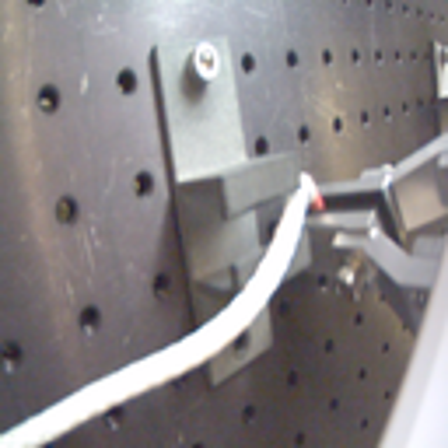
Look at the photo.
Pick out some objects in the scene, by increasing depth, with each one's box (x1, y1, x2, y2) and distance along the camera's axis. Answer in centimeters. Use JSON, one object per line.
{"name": "gray metal bracket", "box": [154, 38, 298, 385], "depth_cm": 9.6}
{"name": "silver screw", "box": [192, 42, 220, 84], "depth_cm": 11.5}

